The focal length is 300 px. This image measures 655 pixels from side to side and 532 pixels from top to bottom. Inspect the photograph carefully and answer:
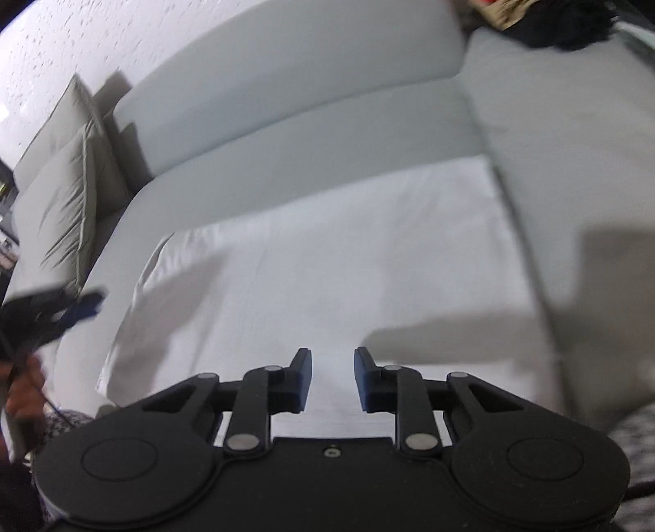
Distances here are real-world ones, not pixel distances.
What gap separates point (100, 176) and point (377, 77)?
2.504 feet

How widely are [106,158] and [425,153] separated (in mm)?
792

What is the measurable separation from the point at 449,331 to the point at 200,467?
0.201m

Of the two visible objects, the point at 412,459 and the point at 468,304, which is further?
the point at 468,304

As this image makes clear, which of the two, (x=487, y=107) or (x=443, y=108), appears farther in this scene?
(x=443, y=108)

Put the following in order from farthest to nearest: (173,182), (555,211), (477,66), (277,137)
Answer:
(173,182), (277,137), (477,66), (555,211)

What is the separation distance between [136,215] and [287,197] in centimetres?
49.7

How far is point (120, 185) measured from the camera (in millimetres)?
662

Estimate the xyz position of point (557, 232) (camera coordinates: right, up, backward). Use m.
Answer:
(0.188, 0.047, -0.204)

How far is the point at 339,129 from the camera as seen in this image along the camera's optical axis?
46.5cm

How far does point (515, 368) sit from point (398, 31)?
0.477m

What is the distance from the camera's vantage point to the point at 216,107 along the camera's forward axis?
1.581ft

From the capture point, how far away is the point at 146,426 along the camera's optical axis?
56mm

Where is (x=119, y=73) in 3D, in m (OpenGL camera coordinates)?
(-0.551, 0.556, -0.498)

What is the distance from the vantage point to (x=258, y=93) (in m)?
0.453

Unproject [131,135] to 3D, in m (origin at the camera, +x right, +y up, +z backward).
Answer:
(-0.488, 0.371, -0.560)

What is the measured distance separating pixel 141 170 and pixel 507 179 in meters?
0.779

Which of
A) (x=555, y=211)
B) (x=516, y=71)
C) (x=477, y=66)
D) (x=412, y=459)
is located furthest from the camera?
(x=477, y=66)

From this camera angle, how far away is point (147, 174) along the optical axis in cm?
63.1

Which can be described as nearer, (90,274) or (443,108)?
(443,108)

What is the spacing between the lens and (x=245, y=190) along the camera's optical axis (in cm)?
48.4

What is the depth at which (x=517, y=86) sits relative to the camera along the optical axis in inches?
10.73

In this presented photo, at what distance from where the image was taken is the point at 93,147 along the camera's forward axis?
60.1 centimetres
